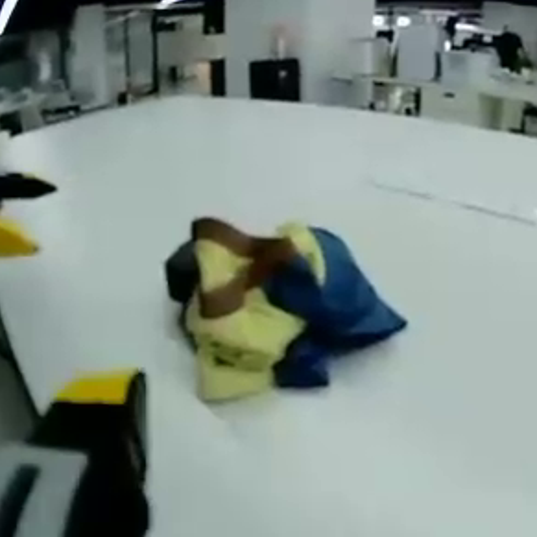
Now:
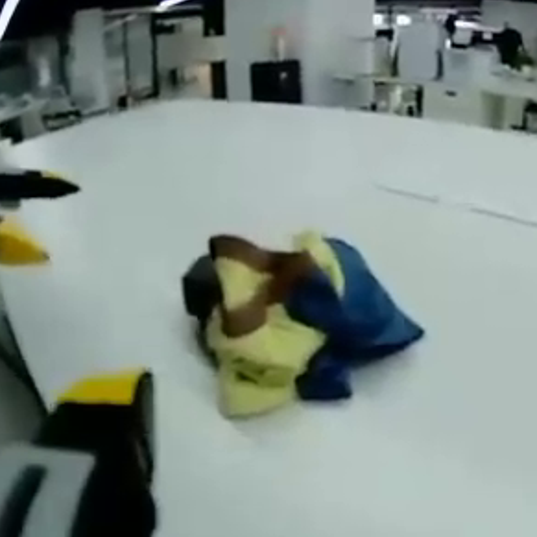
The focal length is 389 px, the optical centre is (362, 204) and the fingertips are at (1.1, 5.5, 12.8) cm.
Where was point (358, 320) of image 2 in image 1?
[337, 308]
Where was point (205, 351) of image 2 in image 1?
[185, 335]
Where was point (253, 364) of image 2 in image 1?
[230, 348]
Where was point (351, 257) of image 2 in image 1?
[335, 247]
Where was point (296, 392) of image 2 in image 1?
[273, 378]
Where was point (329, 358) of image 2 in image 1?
[308, 346]
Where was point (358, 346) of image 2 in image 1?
[337, 334]
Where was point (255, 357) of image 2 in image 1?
[232, 340]
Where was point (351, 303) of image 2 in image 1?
[332, 291]
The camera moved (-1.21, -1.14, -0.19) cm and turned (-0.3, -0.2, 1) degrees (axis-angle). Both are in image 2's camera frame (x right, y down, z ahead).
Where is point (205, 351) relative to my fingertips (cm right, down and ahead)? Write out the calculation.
In image 1: (185, 335)
Lens distortion: too large to triangulate
Depth by eye ≈ 30.2 cm
Right of the camera ≈ -13.6 cm
Down from the camera ≈ 12.8 cm
From the fingertips = (right, down, depth) − fingertips = (-13.6, 12.8, 30.2) − (1.1, 5.5, 12.8) = (-14.7, 7.3, 17.4) cm
Would closing now pinch that exact spot? no
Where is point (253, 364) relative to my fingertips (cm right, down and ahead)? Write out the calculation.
In image 1: (230, 348)
Lens distortion: too large to triangulate
Depth by eye ≈ 25.2 cm
Right of the camera ≈ -7.7 cm
Down from the camera ≈ 11.3 cm
From the fingertips = (right, down, depth) − fingertips = (-7.7, 11.3, 25.2) − (1.1, 5.5, 12.8) = (-8.8, 5.8, 12.4) cm
Would closing now pinch that exact spot? no
